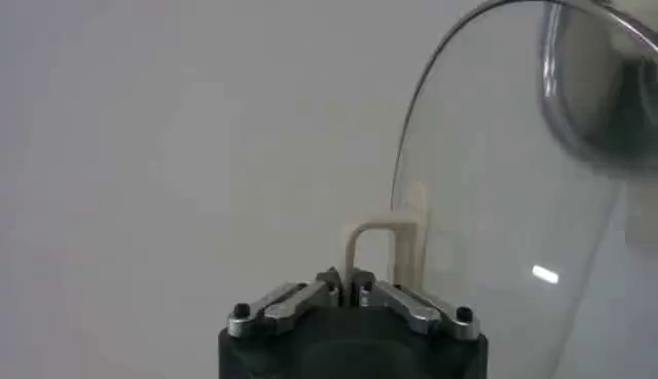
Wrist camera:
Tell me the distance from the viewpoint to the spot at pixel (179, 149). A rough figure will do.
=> Approx. 518 millimetres.
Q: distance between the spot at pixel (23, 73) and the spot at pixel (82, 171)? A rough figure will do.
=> Approx. 172 millimetres.
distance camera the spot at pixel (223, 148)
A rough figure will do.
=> Approx. 512 millimetres.
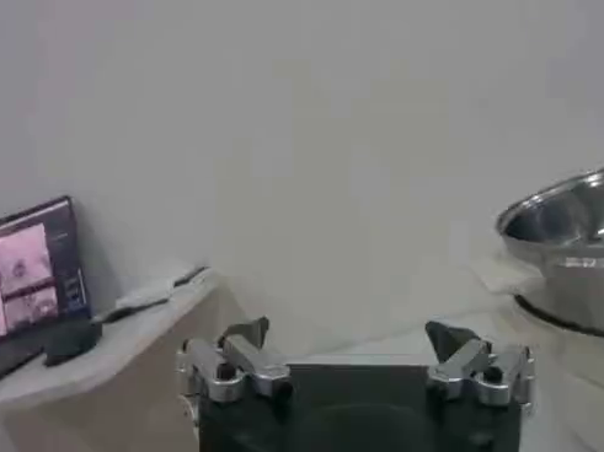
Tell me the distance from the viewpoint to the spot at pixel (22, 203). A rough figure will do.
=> Approx. 892 millimetres.
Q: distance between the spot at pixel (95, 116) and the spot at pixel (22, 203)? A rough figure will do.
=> Approx. 261 millimetres.
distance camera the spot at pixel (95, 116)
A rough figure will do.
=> Approx. 818 millimetres.
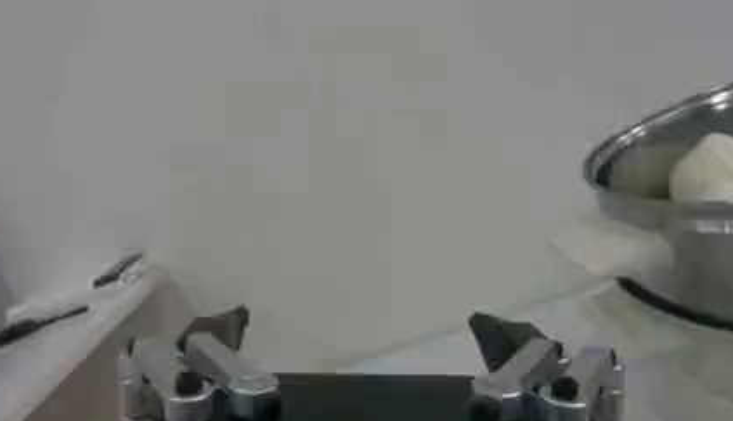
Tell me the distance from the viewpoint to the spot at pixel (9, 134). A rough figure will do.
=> Approx. 722 millimetres.
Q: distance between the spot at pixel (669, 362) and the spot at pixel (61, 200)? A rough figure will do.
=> Approx. 707 millimetres.
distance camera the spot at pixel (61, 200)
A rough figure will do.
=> Approx. 738 millimetres.
